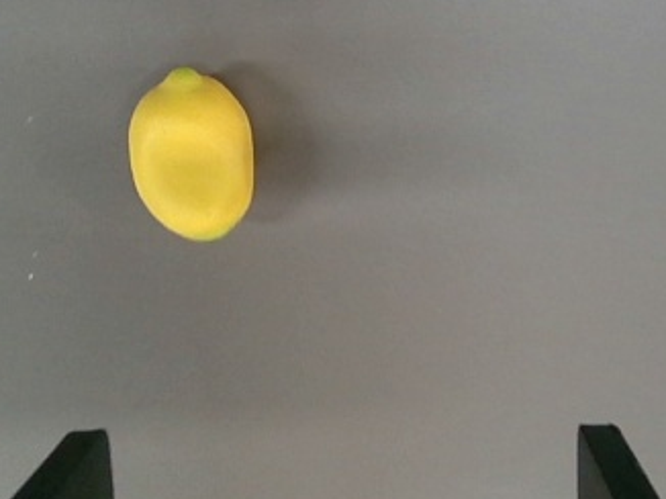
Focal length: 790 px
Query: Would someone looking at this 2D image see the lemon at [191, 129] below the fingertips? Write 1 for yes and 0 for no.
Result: 0.
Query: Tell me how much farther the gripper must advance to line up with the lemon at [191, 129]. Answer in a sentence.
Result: The lemon at [191, 129] lies ahead of the gripper tips, along the gripper axis, by 0.224 m.
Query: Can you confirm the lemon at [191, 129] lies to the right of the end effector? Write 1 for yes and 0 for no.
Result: 0
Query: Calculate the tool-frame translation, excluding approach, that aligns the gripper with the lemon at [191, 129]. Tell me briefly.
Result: Move 0.086 m to the left and 0.045 m up.
